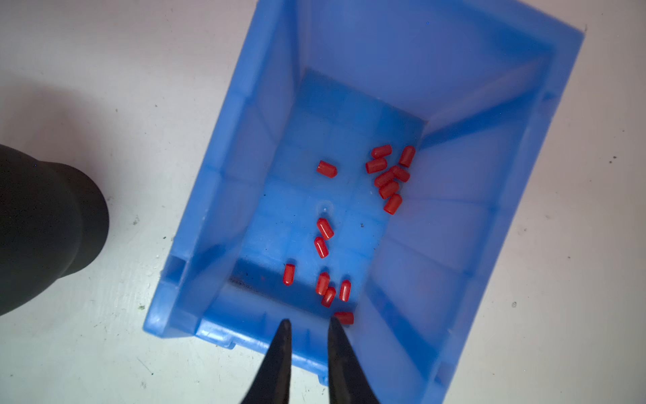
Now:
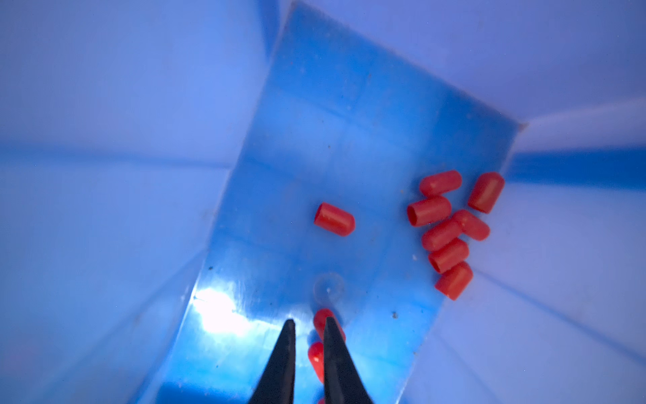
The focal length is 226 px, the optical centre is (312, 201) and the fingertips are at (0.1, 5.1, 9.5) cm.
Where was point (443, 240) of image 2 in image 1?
[385, 180]
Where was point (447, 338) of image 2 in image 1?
[392, 236]
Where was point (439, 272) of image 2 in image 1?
[384, 199]
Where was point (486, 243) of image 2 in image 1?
[408, 182]
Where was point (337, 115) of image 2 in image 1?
[328, 119]
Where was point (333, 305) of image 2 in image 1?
[327, 217]
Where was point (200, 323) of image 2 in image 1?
[258, 224]
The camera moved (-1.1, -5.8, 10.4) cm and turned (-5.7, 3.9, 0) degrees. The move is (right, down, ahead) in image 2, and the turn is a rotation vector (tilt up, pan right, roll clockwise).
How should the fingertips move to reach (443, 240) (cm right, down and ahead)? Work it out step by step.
In image 1: (385, 180)
Lens distortion: small
With the camera's turn undone = (385, 180) rotated by (5.7, -3.9, 0) degrees = (369, 158)
Disparity in y = 158 - 240 = -82 px
Pixels from centre = 158 - 201 = -43 px
Depth = (focal length * move down - pixels from centre * move ahead) / disparity = (226 * (-5.8) - (-43) * 10.4) / (-82) = (-1310.8 - (-447.2)) / (-82) = -863.6 / (-82) = 10.5 cm
Right of the camera = (x - centre x) * depth / focal length = (443 - 312) * 10.5 / 226 = 6.1 cm
Down from the camera = (y - centre y) * depth / focal length = (240 - 201) * 10.5 / 226 = 1.8 cm
Offset = (right, down, depth) - fingertips = (6.1, 1.8, 10.5) - (0.1, 5.1, 9.5) = (6.0, -3.3, 1.0) cm
Between the fingers? no
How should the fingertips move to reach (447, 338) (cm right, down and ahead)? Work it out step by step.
In image 1: (392, 236)
Lens distortion: small
With the camera's turn undone = (392, 236) rotated by (5.7, -3.9, 0) degrees = (374, 213)
Disparity in y = 213 - 338 = -125 px
Pixels from centre = 213 - 201 = 12 px
Depth = (focal length * move down - pixels from centre * move ahead) / disparity = (226 * (-5.8) - 12 * 10.4) / (-125) = (-1310.8 - 124.8) / (-125) = -1435.6 / (-125) = 11.5 cm
Right of the camera: about 6.9 cm
Down from the camera: about 6.5 cm
Offset = (right, down, depth) - fingertips = (6.9, 6.5, 11.5) - (0.1, 5.1, 9.5) = (6.8, 1.4, 2.0) cm
Between the fingers? no
